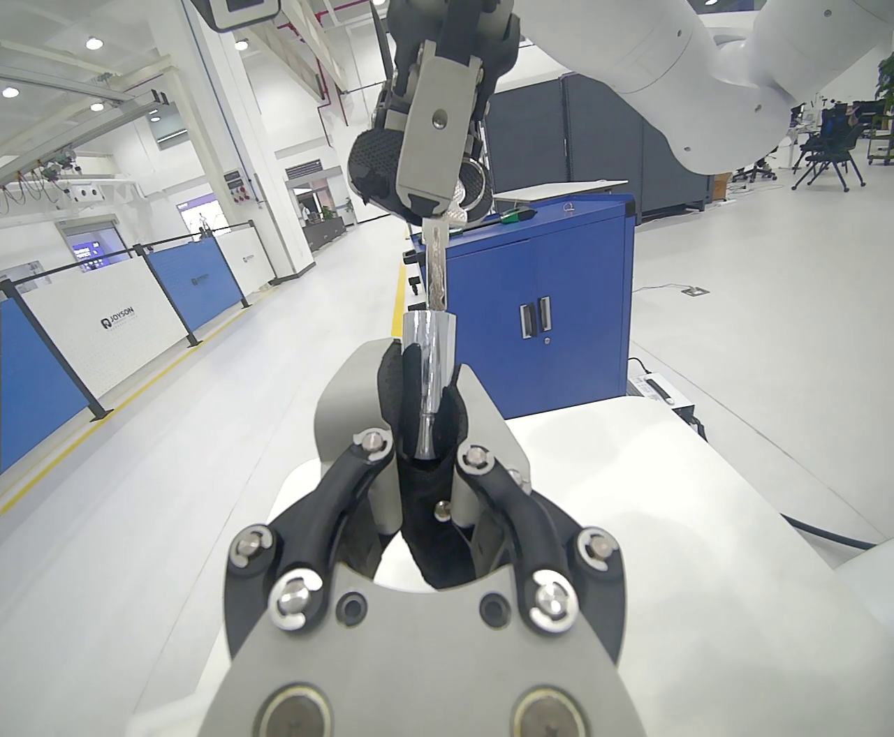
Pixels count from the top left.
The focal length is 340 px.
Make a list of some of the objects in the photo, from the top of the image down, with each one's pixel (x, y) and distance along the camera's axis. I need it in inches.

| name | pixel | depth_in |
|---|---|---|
| dark gray partition | [525, 128] | 139.2 |
| dark gray partition | [605, 135] | 137.0 |
| dark gray partition | [666, 183] | 147.7 |
| white barrier panel | [242, 249] | 198.5 |
| blue barrier panel | [195, 276] | 157.6 |
| blue metal cabinet | [540, 304] | 39.9 |
| white barrier panel | [110, 322] | 110.5 |
| white table | [736, 627] | 9.6 |

